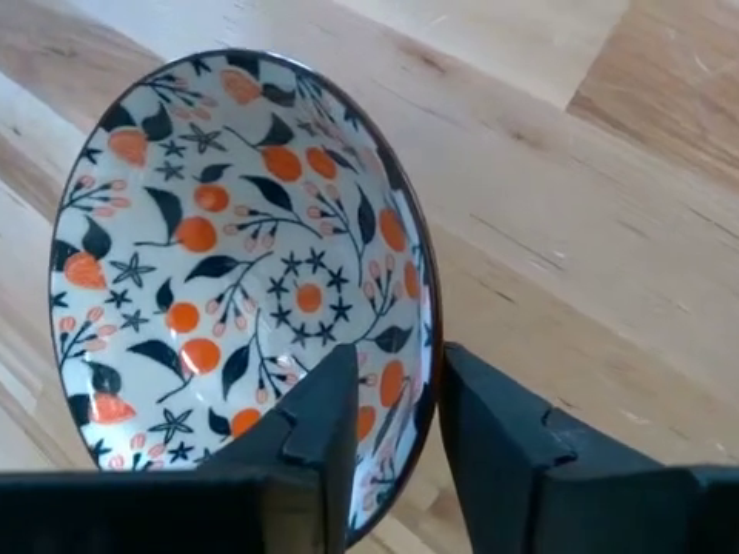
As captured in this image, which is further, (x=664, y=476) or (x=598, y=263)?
(x=598, y=263)

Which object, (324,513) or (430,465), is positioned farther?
(430,465)

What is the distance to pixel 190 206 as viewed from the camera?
14.5 centimetres

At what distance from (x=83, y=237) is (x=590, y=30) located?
5.98 inches

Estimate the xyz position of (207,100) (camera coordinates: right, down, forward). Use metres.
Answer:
(-0.041, -0.045, 0.125)

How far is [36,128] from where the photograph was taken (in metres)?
0.218

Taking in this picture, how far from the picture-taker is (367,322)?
0.138 meters

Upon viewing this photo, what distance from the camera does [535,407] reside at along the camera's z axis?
7.6 centimetres

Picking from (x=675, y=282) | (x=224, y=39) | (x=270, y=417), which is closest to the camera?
(x=270, y=417)

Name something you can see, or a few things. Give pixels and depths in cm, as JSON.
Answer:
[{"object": "orange-flowered mini bowl", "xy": [237, 263], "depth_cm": 15.3}]

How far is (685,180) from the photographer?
0.416 feet

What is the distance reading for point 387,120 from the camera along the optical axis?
15.6 cm

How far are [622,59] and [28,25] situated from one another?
24.1 centimetres

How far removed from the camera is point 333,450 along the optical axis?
0.217ft

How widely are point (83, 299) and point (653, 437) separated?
0.538 ft

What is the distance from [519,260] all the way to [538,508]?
91mm

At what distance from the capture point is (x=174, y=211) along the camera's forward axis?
0.476 ft

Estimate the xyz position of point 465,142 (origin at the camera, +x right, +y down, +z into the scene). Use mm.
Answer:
(28, -39, 147)
